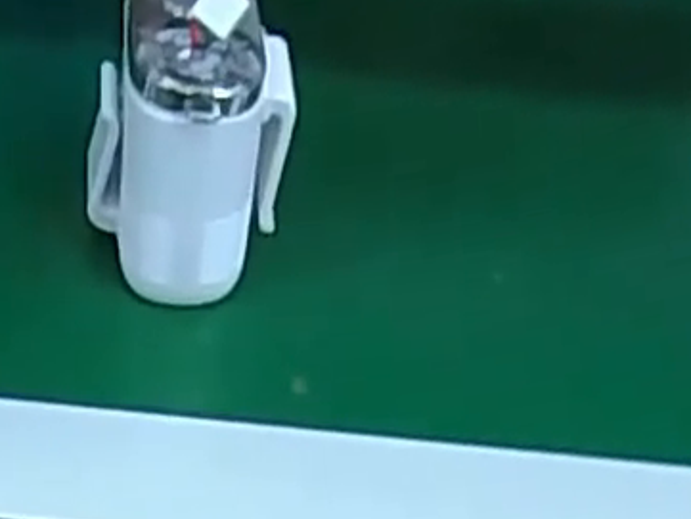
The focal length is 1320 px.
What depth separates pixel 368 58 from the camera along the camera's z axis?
0.780 metres

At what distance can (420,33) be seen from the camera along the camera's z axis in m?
0.780

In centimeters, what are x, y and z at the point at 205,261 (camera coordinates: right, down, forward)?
(-4.0, 0.0, 38.1)

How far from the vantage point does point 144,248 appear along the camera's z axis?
0.379 metres

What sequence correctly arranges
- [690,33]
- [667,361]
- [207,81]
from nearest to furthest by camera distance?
[207,81], [667,361], [690,33]

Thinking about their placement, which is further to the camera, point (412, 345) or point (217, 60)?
point (412, 345)

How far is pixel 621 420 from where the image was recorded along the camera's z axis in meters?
0.693

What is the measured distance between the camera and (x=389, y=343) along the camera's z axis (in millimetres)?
757

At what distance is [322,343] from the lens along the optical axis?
2.503 ft

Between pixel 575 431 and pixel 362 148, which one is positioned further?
pixel 362 148

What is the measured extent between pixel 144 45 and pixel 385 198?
0.453m

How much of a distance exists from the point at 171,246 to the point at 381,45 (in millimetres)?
429

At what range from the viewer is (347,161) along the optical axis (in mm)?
790

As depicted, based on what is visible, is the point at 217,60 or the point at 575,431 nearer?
the point at 217,60

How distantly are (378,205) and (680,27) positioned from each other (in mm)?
196

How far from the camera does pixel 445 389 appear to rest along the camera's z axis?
0.735 meters

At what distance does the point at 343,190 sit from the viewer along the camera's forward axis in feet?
2.599

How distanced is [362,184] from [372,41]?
84mm

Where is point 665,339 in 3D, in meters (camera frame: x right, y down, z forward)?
(0.164, 0.042, 0.704)

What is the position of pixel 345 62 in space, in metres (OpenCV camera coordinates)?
(0.000, -0.115, 0.779)

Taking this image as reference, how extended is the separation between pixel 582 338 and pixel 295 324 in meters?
0.162

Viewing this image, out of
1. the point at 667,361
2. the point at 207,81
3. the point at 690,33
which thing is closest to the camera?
the point at 207,81

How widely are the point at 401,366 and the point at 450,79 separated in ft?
0.568
